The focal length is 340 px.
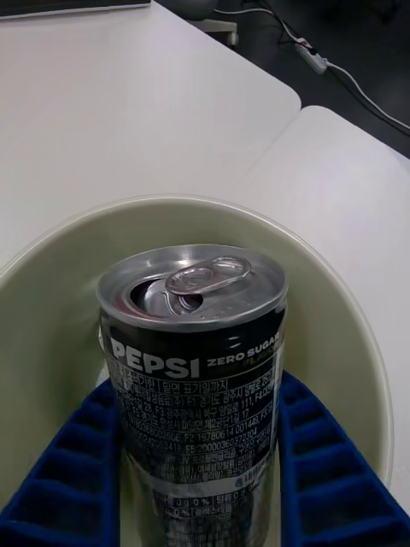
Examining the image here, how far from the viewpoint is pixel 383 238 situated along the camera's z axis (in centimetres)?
47.7

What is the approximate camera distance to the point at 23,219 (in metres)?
0.425

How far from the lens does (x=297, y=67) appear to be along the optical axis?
193.7 cm

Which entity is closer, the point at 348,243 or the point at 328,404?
the point at 328,404

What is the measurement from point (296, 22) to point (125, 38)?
2025 millimetres

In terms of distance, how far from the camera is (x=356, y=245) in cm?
46.7

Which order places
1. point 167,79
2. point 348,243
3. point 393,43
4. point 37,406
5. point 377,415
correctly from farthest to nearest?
point 393,43
point 167,79
point 348,243
point 37,406
point 377,415

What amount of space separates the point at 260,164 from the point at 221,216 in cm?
33.7

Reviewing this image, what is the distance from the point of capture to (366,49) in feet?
6.646

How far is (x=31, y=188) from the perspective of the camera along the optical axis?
446 millimetres

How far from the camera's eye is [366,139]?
1.805ft

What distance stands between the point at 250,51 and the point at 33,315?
222.7 cm

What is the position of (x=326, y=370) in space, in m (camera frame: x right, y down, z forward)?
(0.078, 0.061, 0.213)

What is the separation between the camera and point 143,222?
0.685ft

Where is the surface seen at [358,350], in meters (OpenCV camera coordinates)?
(0.086, 0.042, 0.186)

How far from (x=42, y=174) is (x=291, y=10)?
240.1cm

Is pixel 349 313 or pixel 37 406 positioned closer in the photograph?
pixel 349 313
